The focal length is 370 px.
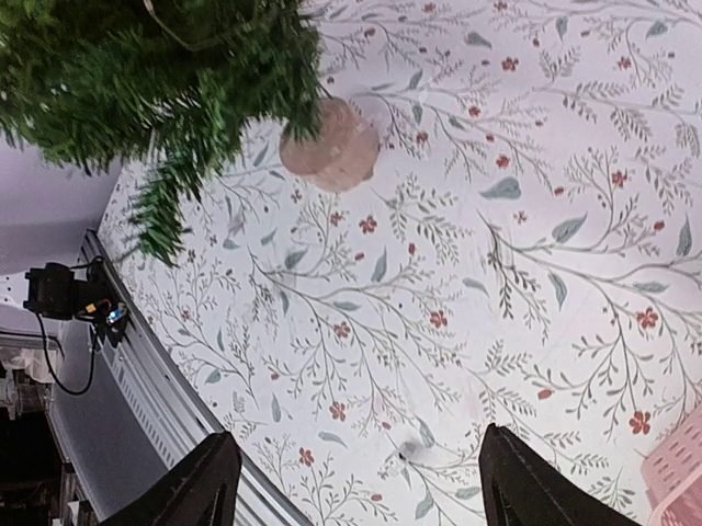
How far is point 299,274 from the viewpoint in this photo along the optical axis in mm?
361

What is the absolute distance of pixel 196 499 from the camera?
0.229ft

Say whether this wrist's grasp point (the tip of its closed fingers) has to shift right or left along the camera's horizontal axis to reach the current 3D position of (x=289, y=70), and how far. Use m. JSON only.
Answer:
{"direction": "left", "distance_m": 0.026}

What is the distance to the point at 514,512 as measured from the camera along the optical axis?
7.3 centimetres

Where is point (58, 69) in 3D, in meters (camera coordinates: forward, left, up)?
(0.102, 0.116, 0.076)

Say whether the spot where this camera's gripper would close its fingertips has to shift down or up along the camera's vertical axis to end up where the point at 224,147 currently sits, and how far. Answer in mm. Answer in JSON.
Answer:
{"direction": "up", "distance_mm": 96}

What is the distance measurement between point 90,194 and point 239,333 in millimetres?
556

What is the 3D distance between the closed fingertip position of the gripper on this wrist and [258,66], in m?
0.14

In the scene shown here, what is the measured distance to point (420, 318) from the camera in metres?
0.29

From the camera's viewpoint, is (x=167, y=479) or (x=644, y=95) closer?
(x=167, y=479)

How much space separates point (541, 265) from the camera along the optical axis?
254 millimetres

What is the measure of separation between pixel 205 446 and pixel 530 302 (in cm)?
24.0

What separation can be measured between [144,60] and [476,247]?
25.2 cm

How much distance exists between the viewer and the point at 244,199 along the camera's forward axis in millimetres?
421

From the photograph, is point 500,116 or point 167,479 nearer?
point 167,479

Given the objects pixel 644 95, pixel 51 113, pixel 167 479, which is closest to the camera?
pixel 167 479

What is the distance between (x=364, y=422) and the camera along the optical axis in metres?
0.30

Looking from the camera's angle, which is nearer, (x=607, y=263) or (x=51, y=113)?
(x=51, y=113)

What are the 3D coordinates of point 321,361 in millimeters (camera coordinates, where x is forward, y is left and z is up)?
(332, 28, -91)

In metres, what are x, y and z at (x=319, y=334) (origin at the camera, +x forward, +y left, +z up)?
(0.338, 0.030, -0.068)

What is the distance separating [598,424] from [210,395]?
39.5cm

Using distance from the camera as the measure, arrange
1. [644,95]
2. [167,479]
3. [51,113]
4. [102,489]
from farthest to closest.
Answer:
[102,489] > [644,95] > [51,113] > [167,479]

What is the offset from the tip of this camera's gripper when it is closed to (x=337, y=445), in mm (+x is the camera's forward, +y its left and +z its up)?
(216, 15, -114)

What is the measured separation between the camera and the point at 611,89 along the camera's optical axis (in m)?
0.24

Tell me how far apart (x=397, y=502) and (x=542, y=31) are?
444 millimetres

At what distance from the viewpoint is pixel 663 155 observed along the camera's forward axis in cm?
21.2

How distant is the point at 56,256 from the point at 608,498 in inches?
38.37
